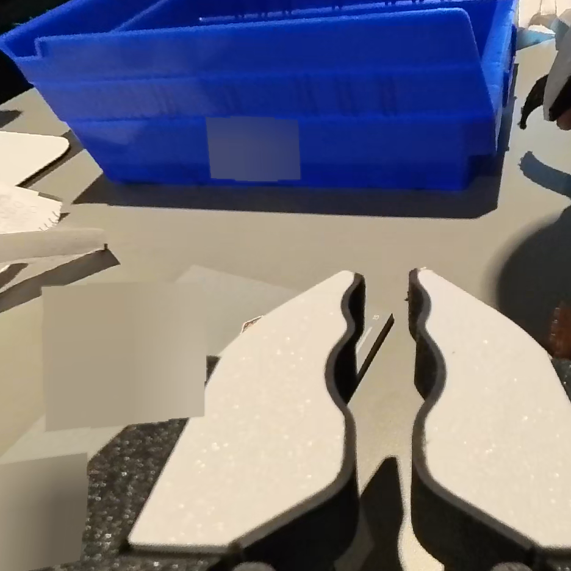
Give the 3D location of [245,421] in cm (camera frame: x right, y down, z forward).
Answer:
(-0.5, 2.3, 8.2)

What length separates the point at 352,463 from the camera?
71 mm

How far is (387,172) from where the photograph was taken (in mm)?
299

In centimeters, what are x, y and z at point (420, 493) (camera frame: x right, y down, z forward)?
(2.1, 3.1, 6.7)

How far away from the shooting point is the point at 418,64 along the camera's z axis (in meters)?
0.24

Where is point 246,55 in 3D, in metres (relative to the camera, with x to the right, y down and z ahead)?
(-0.014, -0.119, 0.276)

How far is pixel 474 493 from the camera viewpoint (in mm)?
63

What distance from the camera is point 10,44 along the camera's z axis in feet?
1.14

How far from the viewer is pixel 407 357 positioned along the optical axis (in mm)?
211

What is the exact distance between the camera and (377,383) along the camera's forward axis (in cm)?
20.6

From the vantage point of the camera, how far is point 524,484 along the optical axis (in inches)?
2.46

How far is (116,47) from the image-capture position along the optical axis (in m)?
0.30
